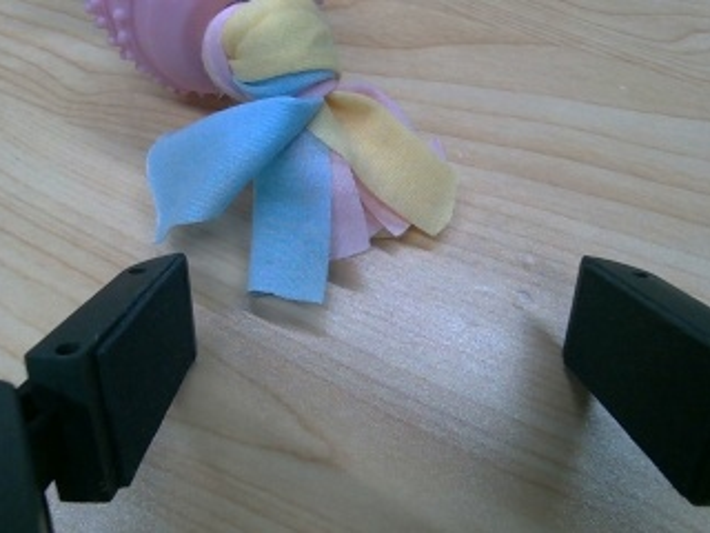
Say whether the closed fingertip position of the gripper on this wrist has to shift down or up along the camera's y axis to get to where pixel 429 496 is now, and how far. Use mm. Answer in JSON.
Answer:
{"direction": "down", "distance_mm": 36}

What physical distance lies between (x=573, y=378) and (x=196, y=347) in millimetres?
79

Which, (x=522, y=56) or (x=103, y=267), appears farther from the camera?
(x=522, y=56)

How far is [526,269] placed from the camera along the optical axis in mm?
112

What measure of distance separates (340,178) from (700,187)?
0.307 feet

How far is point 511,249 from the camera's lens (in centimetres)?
11.4

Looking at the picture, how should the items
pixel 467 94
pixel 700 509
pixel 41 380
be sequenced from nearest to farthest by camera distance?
1. pixel 41 380
2. pixel 700 509
3. pixel 467 94

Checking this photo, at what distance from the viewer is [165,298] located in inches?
2.91

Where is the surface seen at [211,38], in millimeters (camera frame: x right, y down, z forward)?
(-28, -44, 93)

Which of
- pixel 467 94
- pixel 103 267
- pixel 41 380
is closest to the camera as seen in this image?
pixel 41 380

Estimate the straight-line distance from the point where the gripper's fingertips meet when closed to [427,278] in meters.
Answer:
0.012

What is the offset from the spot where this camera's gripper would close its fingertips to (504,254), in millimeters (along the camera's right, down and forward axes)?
(29, -9, 1)

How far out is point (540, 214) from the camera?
119 mm

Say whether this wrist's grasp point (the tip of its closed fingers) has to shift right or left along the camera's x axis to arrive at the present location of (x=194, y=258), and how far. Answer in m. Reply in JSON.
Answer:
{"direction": "left", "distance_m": 0.043}

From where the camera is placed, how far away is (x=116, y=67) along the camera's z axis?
13.9 cm

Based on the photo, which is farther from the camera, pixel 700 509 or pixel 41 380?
pixel 700 509

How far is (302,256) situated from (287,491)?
0.148 ft

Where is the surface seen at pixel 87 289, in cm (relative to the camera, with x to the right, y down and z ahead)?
(-6.0, 0.5, 10.6)

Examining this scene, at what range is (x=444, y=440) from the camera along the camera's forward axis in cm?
9.4

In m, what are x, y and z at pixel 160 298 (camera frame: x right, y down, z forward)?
(-0.030, 0.005, 0.073)

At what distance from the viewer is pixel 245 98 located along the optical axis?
0.317 feet

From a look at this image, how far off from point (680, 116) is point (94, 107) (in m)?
0.163

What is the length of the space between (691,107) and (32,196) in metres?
0.178

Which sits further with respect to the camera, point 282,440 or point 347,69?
point 347,69

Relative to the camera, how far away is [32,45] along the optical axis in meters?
0.142

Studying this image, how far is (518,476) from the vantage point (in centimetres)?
9.2
